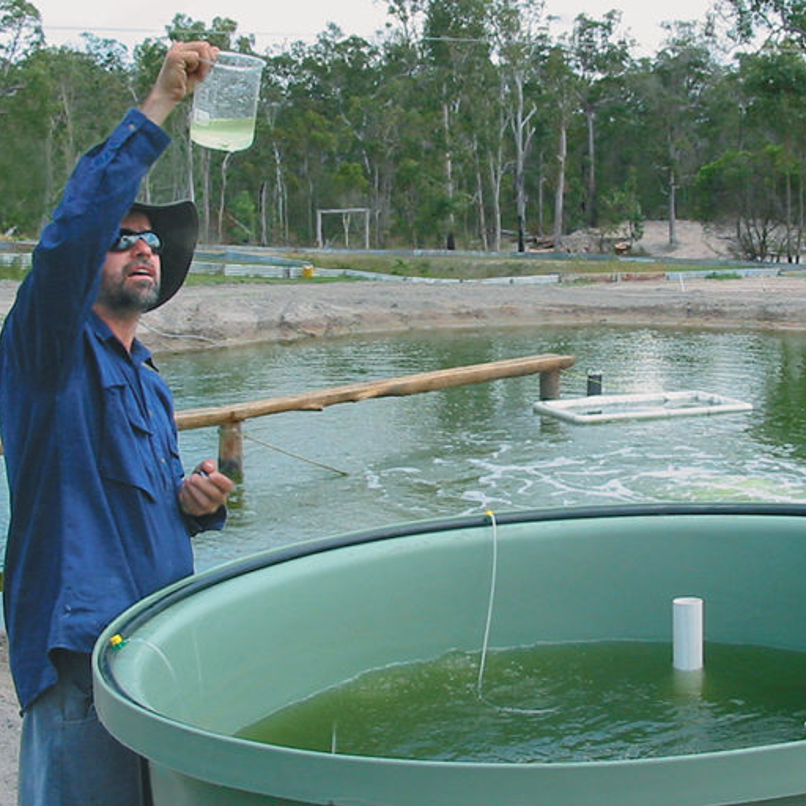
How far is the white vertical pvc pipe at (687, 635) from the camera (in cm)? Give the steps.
Edges: (688, 596), (687, 673)
Actual size ≈ 18.1 cm
Size in the image = sqrt((688 - 687)^2 + (673 - 596)^2) = 77 px
Focal length ≈ 1330 px
Depth = focal length * actual size / size in the image = 1330 * 18.1 / 77 = 312.6 cm
